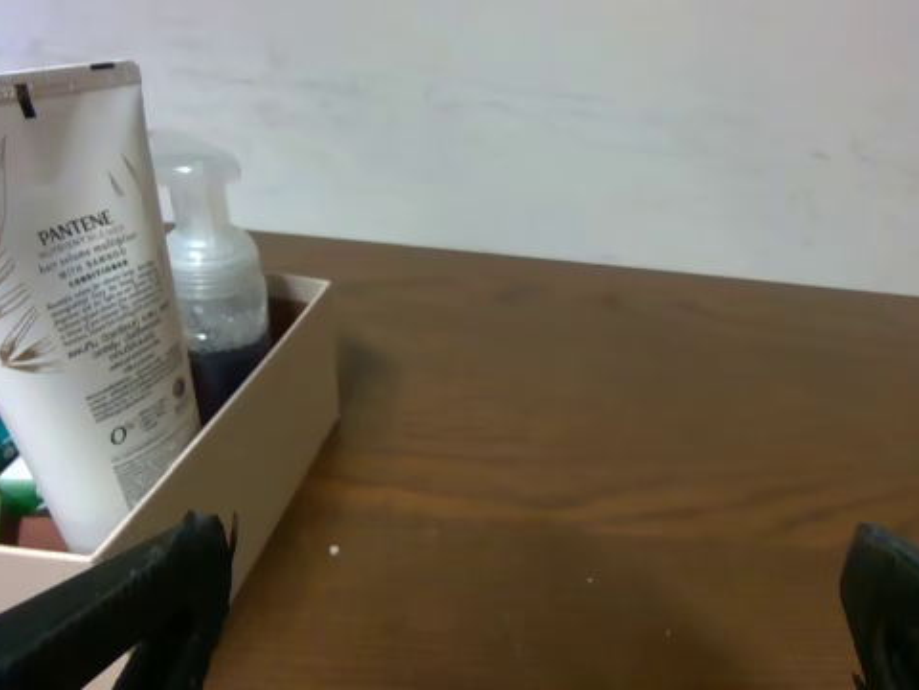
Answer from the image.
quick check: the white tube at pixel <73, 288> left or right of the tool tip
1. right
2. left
2
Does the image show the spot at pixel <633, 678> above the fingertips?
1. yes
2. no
2
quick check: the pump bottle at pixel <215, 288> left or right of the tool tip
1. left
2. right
1
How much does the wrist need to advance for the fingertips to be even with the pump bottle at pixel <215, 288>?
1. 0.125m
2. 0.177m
2
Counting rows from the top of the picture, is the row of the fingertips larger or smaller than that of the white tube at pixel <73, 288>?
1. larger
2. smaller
1
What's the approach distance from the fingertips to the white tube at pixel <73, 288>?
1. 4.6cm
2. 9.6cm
2
